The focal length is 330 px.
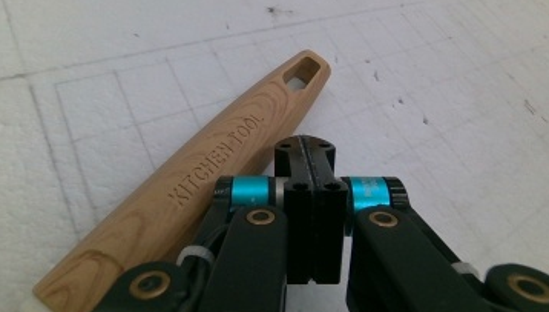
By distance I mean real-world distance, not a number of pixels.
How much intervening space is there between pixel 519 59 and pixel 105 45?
0.230 metres

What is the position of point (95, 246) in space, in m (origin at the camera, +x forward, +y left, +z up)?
(0.073, 0.039, -0.020)

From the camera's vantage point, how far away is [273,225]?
0.067 metres

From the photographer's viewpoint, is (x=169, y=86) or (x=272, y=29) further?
(x=272, y=29)

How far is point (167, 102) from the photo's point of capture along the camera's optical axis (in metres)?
0.121

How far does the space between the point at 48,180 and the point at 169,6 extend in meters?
0.089

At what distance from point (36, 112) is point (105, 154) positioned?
1.04 inches

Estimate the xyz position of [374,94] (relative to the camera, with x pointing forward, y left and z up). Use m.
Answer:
(0.153, -0.046, 0.028)

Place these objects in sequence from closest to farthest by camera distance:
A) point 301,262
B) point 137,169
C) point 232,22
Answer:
point 301,262 → point 137,169 → point 232,22

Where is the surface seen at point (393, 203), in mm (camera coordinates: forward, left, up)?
(80, -28, -11)

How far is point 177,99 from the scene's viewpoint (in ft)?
0.402

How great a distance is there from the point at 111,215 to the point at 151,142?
0.038m

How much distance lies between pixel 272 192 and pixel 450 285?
0.135 ft

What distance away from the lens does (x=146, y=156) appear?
109mm

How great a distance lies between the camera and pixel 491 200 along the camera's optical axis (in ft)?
0.464

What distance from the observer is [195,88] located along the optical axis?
0.127 m

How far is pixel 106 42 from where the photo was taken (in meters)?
0.126

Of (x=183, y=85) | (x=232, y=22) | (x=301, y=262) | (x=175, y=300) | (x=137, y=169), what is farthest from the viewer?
(x=232, y=22)

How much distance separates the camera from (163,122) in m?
0.116

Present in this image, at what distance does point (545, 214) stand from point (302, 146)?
0.124 meters

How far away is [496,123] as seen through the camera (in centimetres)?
16.7

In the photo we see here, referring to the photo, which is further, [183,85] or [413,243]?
[183,85]

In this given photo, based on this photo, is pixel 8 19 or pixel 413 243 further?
pixel 8 19
